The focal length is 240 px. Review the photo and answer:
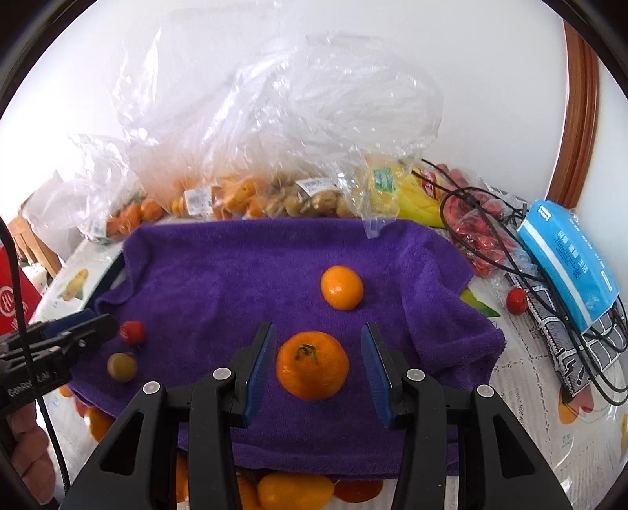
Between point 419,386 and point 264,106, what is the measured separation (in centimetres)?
23.6

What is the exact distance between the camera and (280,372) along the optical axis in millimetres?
132

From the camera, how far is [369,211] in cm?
21.5

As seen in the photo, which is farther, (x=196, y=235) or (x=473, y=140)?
(x=473, y=140)

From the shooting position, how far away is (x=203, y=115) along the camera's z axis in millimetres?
183

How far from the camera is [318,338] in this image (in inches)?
5.36

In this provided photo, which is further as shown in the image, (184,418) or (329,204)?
(329,204)

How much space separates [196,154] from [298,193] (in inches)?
5.18

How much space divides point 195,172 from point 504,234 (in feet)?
1.239

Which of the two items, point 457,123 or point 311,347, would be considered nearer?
point 311,347

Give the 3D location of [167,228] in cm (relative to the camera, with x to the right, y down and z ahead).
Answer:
(-17.6, -4.5, 24.0)

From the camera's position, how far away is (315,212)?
0.271 m

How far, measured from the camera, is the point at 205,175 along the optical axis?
0.261 meters

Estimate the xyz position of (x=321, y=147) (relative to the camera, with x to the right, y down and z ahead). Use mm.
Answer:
(2, -112, 207)

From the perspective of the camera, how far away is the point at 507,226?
0.773ft

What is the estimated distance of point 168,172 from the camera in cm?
24.0

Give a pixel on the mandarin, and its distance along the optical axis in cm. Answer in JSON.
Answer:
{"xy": [312, 364], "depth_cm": 12.5}

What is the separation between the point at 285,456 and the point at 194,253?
0.226m
